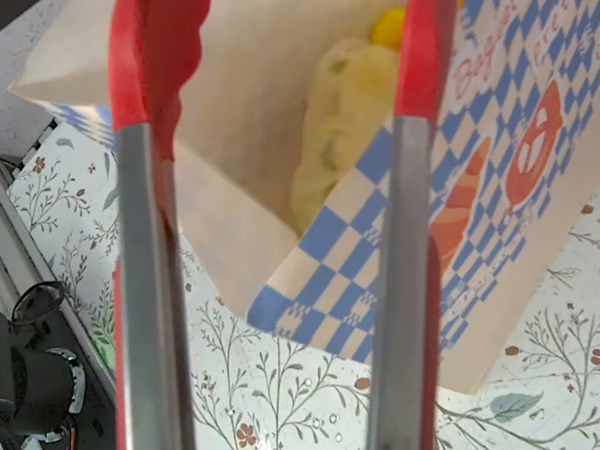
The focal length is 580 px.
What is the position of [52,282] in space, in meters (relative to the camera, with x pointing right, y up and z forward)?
(-0.238, -0.049, 0.552)

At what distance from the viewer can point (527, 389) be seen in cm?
36.8

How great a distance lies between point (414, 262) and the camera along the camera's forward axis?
9.3 cm

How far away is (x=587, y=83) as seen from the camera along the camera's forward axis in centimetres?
26.3

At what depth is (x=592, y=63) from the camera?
0.846ft

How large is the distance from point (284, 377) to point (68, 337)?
0.703 ft

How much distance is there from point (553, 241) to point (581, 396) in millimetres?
85

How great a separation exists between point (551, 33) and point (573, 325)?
0.21 meters

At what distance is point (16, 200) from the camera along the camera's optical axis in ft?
2.04

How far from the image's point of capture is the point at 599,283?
0.37 meters

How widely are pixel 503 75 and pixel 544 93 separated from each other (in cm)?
4.7

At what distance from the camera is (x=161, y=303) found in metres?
0.09

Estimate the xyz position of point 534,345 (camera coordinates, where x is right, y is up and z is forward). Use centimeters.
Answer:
(14.4, -6.8, 37.2)

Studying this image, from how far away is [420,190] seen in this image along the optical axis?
9.7 cm

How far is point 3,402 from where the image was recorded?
15.77 inches

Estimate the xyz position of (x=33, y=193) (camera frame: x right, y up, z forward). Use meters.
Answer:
(-0.289, 0.035, 0.614)
